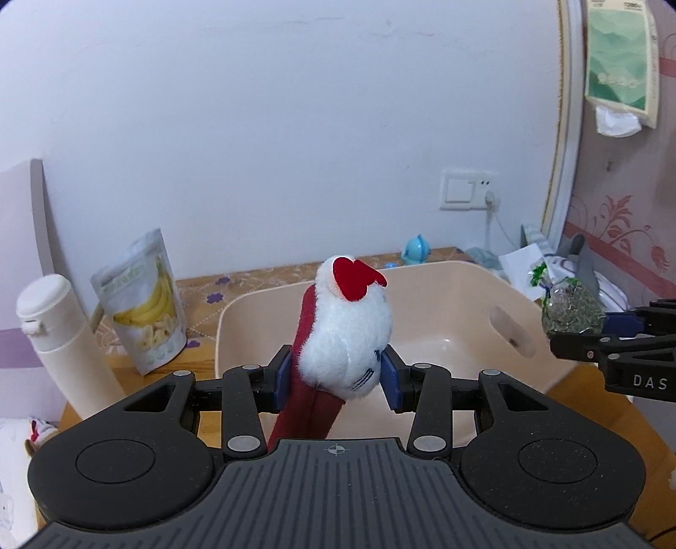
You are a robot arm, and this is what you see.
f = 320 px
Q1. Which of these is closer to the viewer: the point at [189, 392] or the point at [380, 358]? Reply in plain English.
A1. Looks like the point at [189, 392].

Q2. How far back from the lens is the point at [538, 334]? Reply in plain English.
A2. Roughly 0.268 m.

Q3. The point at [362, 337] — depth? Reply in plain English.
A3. I'd say 0.125 m.

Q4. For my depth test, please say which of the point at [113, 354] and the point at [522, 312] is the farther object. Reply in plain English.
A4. Probably the point at [113, 354].

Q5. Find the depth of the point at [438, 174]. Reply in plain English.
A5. The depth is 0.600 m.

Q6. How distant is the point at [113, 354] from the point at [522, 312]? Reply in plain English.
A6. I'd say 0.527 m.

